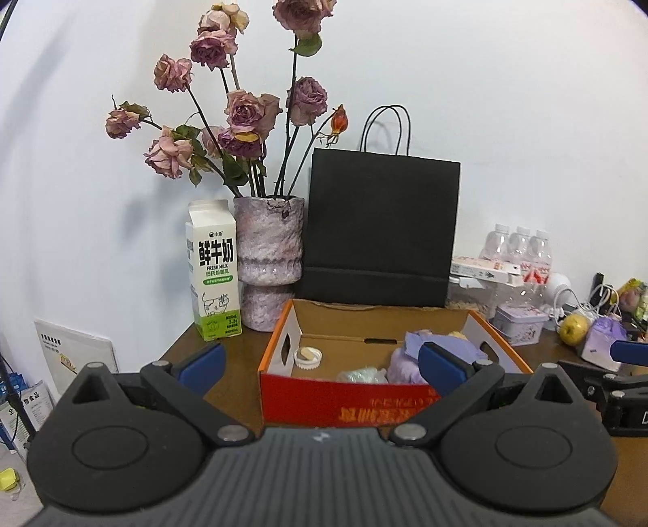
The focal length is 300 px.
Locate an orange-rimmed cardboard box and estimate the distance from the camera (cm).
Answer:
(348, 399), 29.8 cm

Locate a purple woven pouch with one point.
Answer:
(446, 345)

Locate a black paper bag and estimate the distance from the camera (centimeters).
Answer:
(381, 227), 49.2 centimeters

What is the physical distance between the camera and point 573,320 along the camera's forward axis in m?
0.472

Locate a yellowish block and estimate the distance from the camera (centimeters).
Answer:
(307, 356), 42.3 centimeters

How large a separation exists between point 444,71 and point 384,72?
0.451 ft

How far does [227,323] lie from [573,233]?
2.757 feet

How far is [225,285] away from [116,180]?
0.430 meters

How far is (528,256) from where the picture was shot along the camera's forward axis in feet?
1.896

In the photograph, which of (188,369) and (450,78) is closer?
(188,369)

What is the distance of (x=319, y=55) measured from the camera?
51.2 cm

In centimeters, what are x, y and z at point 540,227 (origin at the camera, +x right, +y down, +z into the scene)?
(52.1, -10.3, 58.2)

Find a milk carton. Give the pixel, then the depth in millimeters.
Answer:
(212, 270), 465 millimeters

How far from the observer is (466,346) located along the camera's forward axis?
387mm

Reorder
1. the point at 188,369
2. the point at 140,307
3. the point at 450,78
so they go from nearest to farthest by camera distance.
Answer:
the point at 188,369 < the point at 450,78 < the point at 140,307

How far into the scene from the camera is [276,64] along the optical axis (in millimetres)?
519

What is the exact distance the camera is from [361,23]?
485mm

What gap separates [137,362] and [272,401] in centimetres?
62.9

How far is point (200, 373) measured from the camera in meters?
0.113

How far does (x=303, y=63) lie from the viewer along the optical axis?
518mm

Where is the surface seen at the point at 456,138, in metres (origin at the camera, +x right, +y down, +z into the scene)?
(0.279, -0.275, 0.546)

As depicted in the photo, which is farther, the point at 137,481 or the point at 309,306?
the point at 309,306
